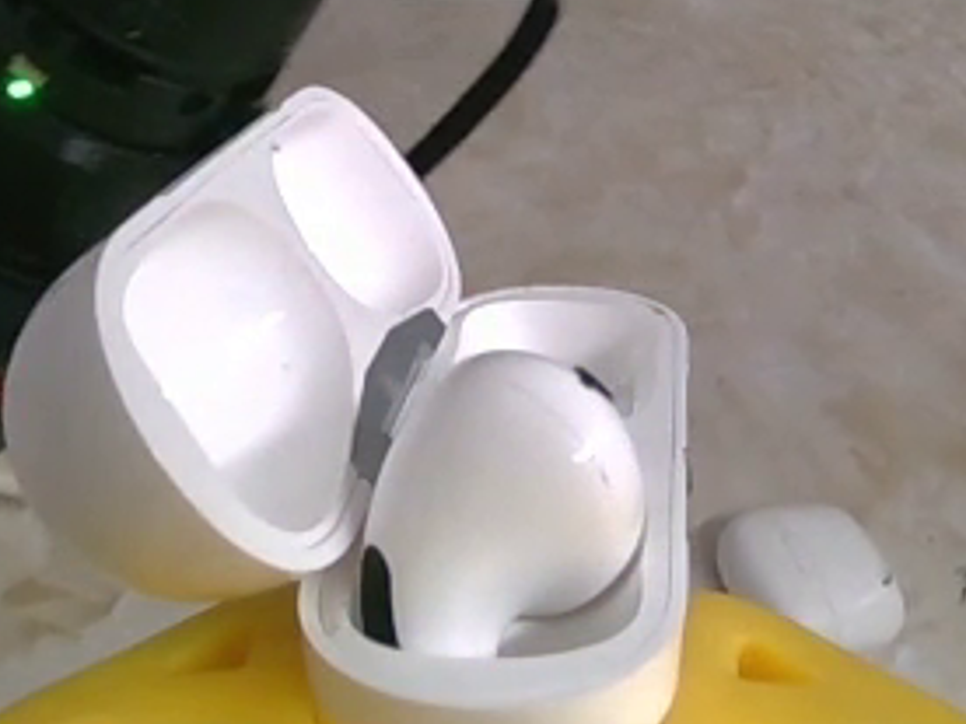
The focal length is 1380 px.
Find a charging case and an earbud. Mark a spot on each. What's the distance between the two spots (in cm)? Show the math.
Charging case: at (211, 379), depth ~ 7.6 cm
Earbud: at (509, 498), depth ~ 7.2 cm
Gap in the image plane ~ 1.7 cm
Depth gap = 7.6 - 7.2 = 0.4 cm
Total distance = sqrt(gap in the image plane**2 + depth gap**2) = sqrt(1.7**2 + 0.4**2) = 1.7 cm
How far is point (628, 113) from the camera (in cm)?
55.5
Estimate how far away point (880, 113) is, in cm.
60.7
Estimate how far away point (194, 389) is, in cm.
7.5
